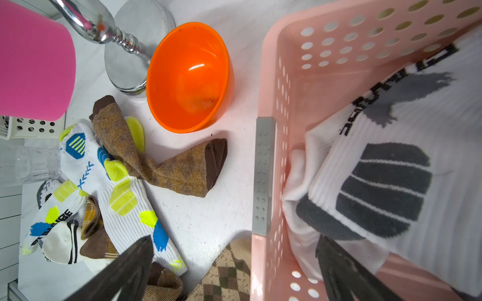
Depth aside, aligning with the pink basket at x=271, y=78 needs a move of 2.6 cm right and 7.7 cm up.
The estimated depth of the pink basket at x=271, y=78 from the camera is 12.1 cm.
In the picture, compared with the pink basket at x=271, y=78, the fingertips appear lower.
